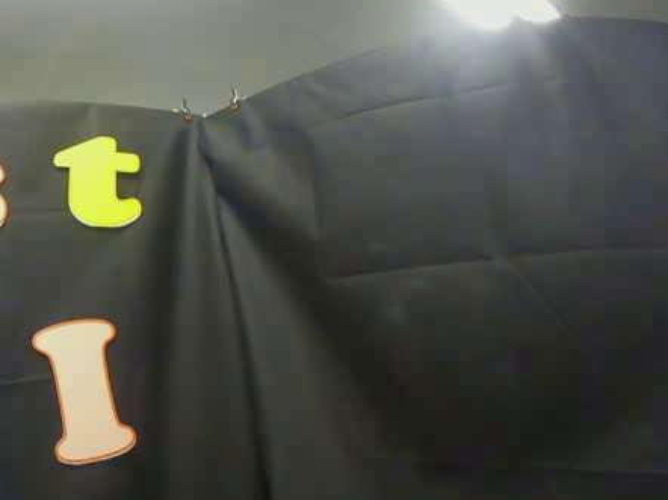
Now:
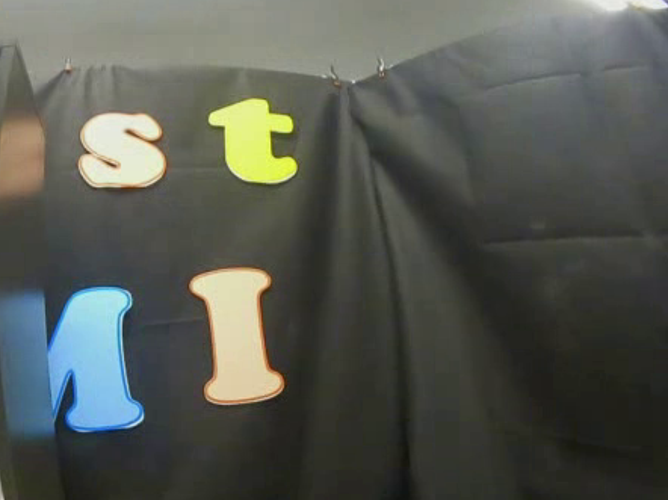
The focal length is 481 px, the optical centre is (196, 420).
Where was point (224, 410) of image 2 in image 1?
[77, 469]
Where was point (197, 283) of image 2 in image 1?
[39, 338]
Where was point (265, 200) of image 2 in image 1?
[108, 244]
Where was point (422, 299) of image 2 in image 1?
[269, 338]
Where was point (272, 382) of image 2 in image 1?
[124, 437]
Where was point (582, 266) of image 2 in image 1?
[435, 294]
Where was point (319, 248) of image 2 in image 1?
[164, 292]
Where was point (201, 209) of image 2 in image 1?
[43, 257]
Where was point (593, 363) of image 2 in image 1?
[451, 387]
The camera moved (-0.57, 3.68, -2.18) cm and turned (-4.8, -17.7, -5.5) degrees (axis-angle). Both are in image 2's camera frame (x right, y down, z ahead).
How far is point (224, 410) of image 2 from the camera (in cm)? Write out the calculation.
Same point in image 1: (77, 469)
Lens distortion: too large to triangulate
Depth ≈ 90.8 cm
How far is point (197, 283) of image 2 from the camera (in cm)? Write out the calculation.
Same point in image 1: (39, 338)
Lens distortion: too large to triangulate
Depth ≈ 88.4 cm
